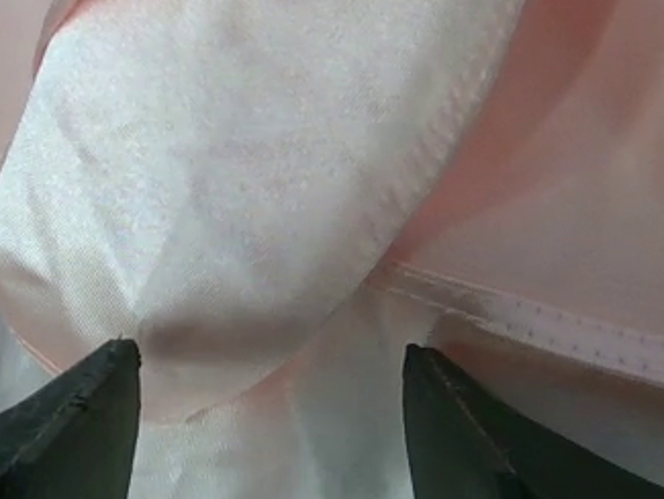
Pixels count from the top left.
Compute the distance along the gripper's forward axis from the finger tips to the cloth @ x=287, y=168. Roughly 1.6 cm.
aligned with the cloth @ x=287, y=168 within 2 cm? no
